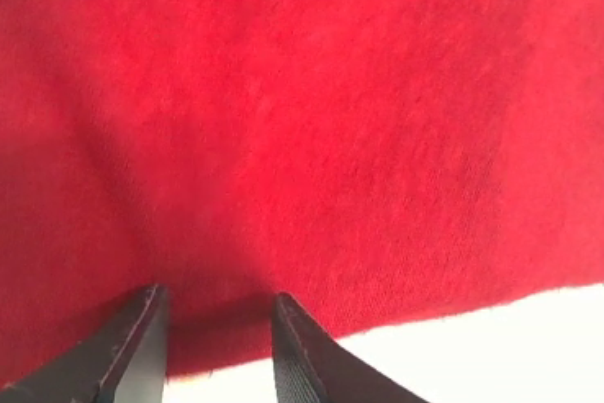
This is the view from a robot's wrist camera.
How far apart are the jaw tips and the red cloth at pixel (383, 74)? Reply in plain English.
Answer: The gap is 68 mm.
